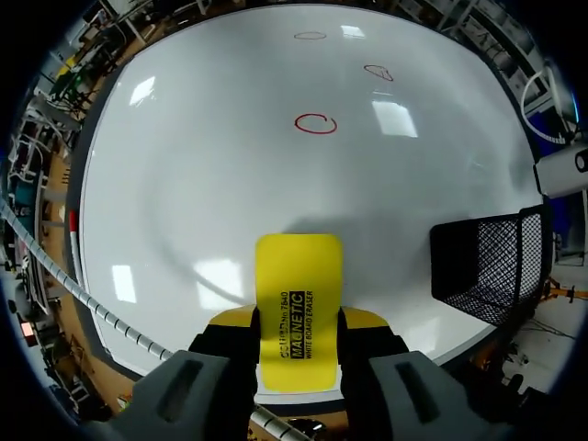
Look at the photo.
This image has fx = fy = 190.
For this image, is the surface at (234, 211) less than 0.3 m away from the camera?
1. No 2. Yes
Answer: 2. Yes
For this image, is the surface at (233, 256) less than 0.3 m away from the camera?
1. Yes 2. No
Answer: 1. Yes
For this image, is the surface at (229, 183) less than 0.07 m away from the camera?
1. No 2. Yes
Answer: 1. No
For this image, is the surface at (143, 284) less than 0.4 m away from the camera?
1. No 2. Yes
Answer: 2. Yes
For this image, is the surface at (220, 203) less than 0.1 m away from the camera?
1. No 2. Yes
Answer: 1. No
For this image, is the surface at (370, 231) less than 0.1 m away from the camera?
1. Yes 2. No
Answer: 2. No
